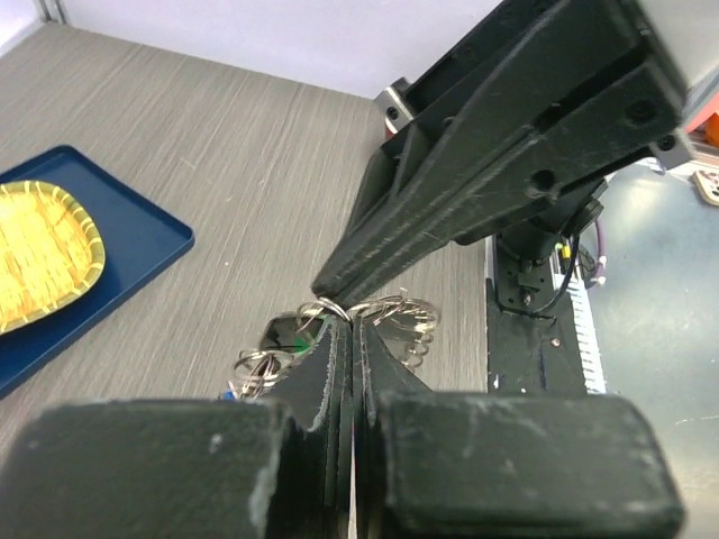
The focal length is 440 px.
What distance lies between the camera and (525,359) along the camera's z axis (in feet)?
1.521

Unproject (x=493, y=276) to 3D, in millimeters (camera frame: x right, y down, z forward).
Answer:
(158, 6, 524)

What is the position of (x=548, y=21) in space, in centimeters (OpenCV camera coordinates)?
(5.3, -7.0, 12.2)

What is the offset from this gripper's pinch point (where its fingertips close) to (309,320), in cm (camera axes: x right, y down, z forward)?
(-1.5, -0.1, 1.1)

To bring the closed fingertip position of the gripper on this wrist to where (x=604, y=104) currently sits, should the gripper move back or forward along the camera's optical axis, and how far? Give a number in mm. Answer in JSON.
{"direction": "back", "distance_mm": 22}

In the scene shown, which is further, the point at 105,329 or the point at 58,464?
the point at 105,329

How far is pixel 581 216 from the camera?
0.436 m

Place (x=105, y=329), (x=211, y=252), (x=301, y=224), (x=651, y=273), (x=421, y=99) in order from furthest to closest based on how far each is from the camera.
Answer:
(x=651, y=273), (x=301, y=224), (x=211, y=252), (x=105, y=329), (x=421, y=99)

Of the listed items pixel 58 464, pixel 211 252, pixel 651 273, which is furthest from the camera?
pixel 651 273

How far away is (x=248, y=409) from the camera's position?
0.034 meters

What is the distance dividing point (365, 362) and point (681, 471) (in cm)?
47.3

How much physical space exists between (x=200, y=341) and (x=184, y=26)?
1.812 ft

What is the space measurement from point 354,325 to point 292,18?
2.195ft

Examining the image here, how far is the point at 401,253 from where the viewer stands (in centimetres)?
14.4

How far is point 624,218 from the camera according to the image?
62.9 centimetres

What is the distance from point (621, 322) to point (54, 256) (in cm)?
61.8

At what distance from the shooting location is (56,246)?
1.424 ft

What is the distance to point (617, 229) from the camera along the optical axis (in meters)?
0.611

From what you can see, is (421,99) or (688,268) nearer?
(421,99)

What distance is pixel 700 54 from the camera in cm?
12.8

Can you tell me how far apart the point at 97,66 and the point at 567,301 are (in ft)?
2.364

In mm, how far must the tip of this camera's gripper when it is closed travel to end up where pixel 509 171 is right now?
72

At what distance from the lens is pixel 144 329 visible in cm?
41.3

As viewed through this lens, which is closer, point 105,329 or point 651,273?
point 105,329

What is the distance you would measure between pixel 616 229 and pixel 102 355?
0.642 metres

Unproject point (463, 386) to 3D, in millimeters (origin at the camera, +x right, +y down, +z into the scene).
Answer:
(101, 113, 434)

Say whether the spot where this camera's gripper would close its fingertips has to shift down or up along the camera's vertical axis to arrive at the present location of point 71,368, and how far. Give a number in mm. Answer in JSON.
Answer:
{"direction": "down", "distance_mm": 66}
